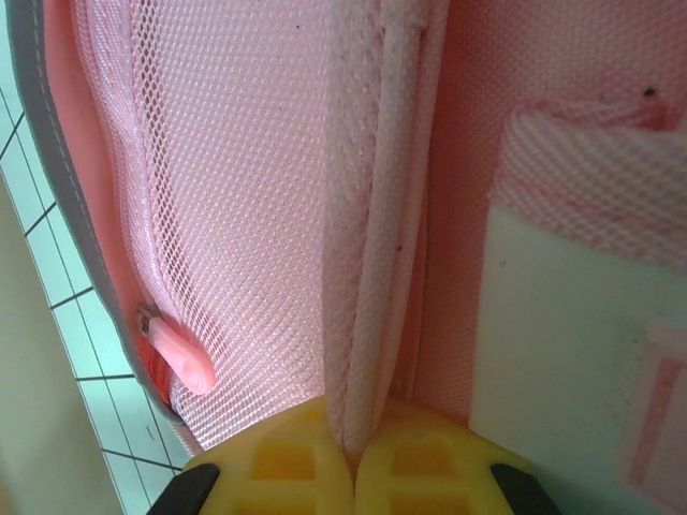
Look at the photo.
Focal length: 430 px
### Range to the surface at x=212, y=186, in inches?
4.2 inches from the camera.

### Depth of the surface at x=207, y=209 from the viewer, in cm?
It's roughly 10.9 centimetres from the lens.

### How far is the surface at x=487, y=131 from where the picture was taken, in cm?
It's about 6.2 centimetres away.

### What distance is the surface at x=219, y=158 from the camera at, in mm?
Close to 101 millimetres.

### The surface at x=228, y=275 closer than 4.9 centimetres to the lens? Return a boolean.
false

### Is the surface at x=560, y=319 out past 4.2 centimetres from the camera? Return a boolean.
true

